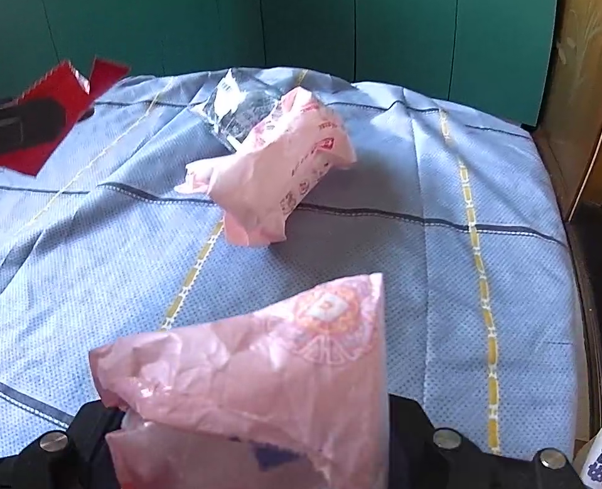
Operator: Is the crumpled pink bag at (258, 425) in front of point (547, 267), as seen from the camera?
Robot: Yes.
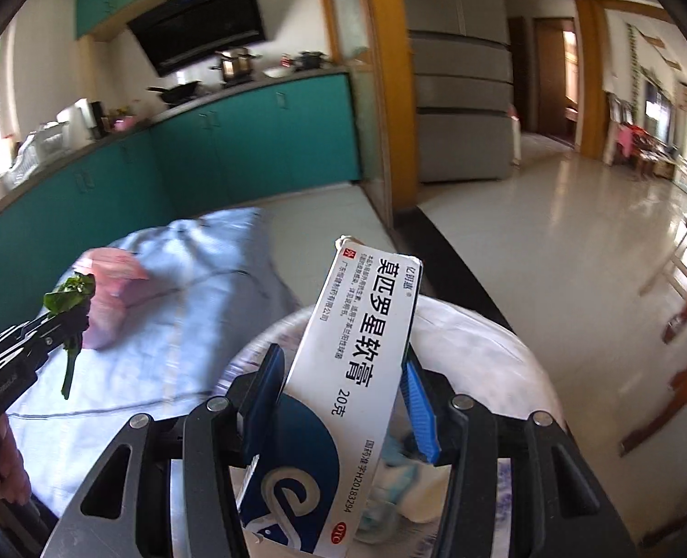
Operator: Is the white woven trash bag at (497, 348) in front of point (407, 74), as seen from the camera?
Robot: Yes.
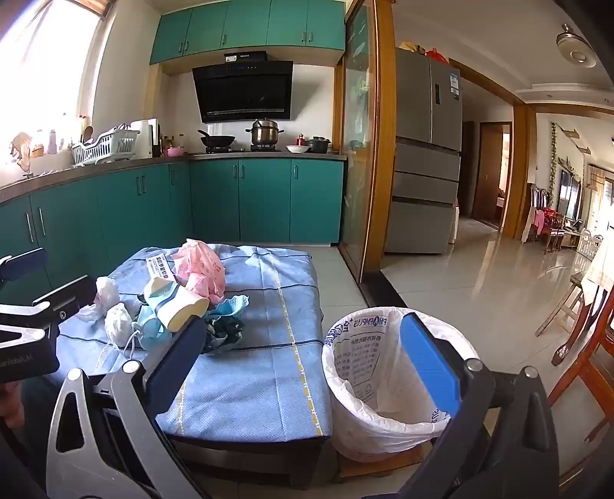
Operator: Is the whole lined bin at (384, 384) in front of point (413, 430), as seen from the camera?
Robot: No.
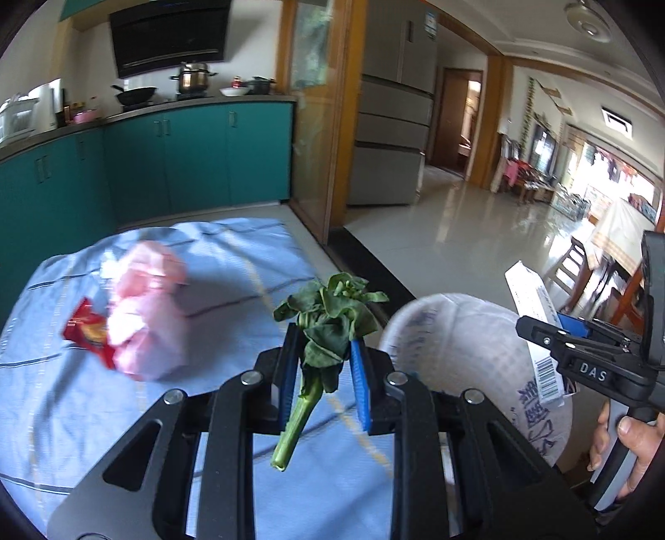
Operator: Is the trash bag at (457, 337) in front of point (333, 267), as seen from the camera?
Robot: Yes.
